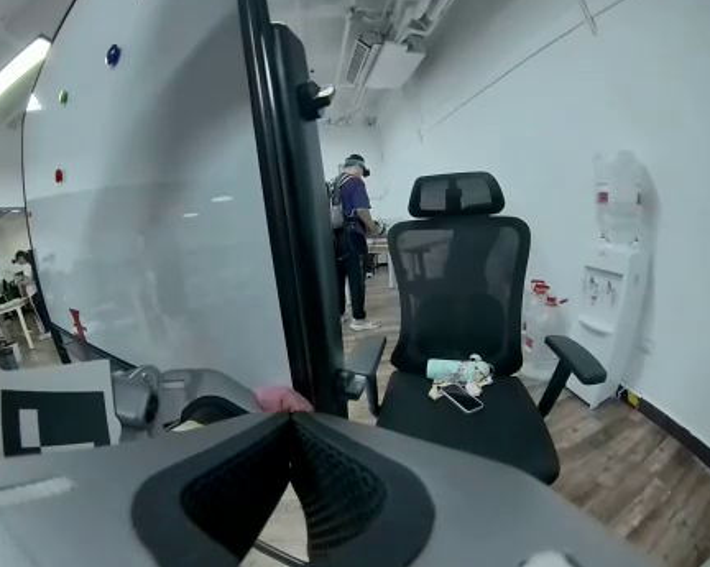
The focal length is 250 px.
How far from the camera would you say the surface at (488,206) is (m)? Reply in plain English.
Answer: Looking through the camera, the surface at (488,206) is about 0.98 m away.
how far away is the surface at (454,99) from the surface at (419,342)
Give it in m. Reply in plain English.
Answer: The segment joining the surface at (419,342) and the surface at (454,99) has a length of 3.36 m.
What's the range from the camera to the surface at (406,115) (m)? Reply in plain English.
Answer: Along the camera's viewing axis, the surface at (406,115) is 4.20 m out.
